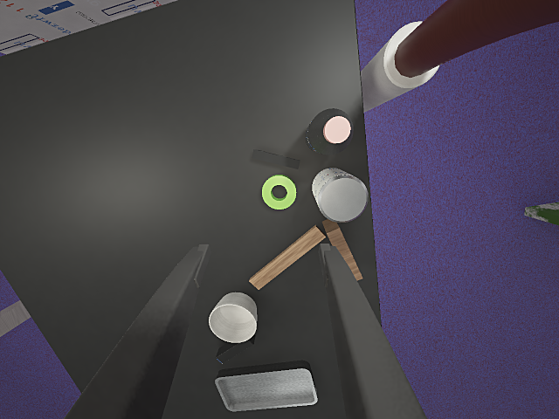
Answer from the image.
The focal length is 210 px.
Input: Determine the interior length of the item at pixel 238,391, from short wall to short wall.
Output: Approximately 0.246m.
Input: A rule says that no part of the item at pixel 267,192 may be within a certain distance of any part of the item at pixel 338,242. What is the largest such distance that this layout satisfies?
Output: Approximately 0.075m.
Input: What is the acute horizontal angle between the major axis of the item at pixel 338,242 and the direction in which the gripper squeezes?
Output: Approximately 64°.
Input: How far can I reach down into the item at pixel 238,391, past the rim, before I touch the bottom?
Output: Approximately 0.013m.
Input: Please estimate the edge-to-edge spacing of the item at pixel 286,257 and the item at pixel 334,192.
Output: Approximately 0.049m.
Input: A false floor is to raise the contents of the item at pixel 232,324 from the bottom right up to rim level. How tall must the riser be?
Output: Approximately 0.046m.
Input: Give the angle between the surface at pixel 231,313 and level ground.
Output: Approximately 0°.
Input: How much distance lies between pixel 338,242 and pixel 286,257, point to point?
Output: Approximately 0.128m.
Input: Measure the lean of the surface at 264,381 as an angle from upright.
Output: Approximately 90°.
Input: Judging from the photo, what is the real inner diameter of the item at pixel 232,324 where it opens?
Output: Approximately 0.104m.
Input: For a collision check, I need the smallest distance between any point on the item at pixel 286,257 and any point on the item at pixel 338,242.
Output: Approximately 0.006m.
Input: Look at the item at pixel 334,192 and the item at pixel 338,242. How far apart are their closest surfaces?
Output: Approximately 0.026m.
